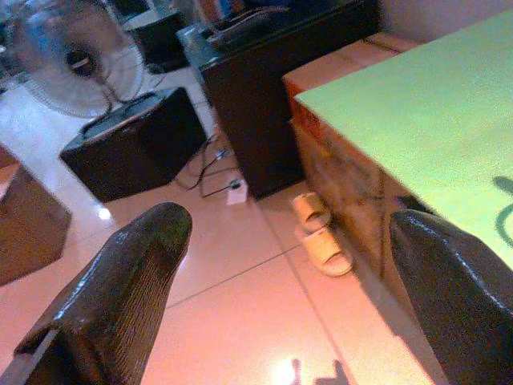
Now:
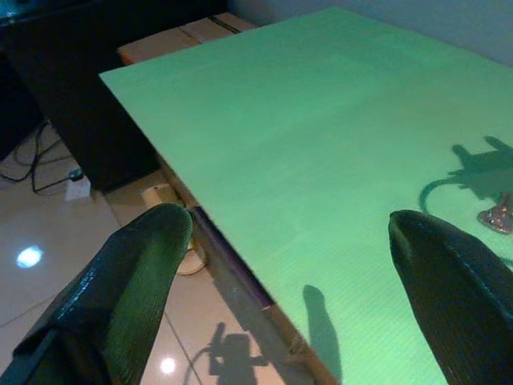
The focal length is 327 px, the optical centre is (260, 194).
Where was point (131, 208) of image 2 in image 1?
[281, 213]
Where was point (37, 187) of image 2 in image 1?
[205, 193]
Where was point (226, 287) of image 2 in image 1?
[374, 292]
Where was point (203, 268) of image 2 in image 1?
[350, 271]
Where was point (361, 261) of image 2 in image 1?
out of view
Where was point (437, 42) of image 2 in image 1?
out of view
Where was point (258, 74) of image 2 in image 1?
[437, 85]
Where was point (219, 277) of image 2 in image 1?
[366, 281]
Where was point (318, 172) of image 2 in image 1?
out of view
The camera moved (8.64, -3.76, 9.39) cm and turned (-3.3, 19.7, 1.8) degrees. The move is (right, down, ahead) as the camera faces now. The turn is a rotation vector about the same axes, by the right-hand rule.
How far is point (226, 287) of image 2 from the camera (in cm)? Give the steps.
Same point in image 1: (374, 292)
Lens distortion: small
Corrected for the turn = (374, 292) rotated by (3.3, -19.7, -1.8) degrees = (259, 265)
Disparity in x = 259 - 226 = 33 px
Pixels from centre = 259 - 260 = -1 px
Depth = (focal length * move right - pixels from centre * move ahead) / disparity = (327 * 8.64 - (-1) * 9.39) / 33 = (2825.28 - (-9.39)) / 33 = 2834.67 / 33 = 85.9 cm
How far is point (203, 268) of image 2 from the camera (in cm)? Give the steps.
Same point in image 1: (350, 271)
Lens distortion: small
Corrected for the turn = (350, 271) rotated by (3.3, -19.7, -1.8) degrees = (237, 248)
Disparity in x = 237 - 203 = 34 px
Pixels from centre = 237 - 260 = -23 px
Depth = (focal length * move right - pixels from centre * move ahead) / disparity = (327 * 8.64 - (-23) * 9.39) / 34 = (2825.28 - (-215.97)) / 34 = 3041.25 / 34 = 89.4 cm
